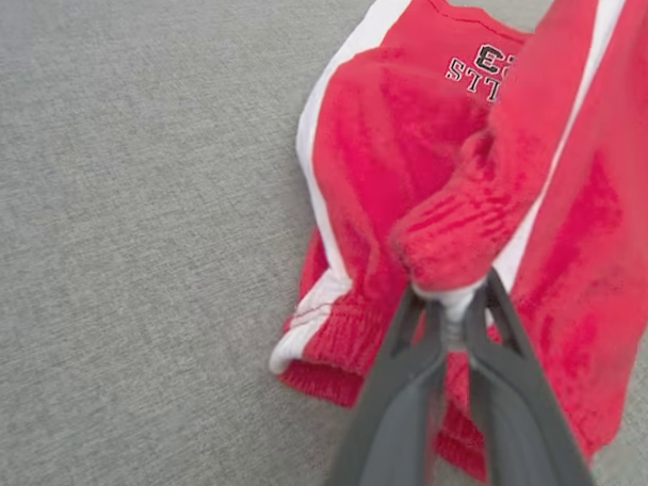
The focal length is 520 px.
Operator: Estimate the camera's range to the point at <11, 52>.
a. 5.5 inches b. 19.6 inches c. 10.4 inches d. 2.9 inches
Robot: c
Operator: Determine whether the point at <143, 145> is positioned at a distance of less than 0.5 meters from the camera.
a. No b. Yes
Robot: b
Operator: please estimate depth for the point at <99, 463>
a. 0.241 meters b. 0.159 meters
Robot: b
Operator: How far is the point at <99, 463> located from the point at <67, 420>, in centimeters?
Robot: 1.5 centimeters.
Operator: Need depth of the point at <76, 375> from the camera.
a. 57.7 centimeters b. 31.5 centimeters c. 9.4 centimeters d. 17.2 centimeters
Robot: d
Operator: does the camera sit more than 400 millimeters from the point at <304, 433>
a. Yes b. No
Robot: b
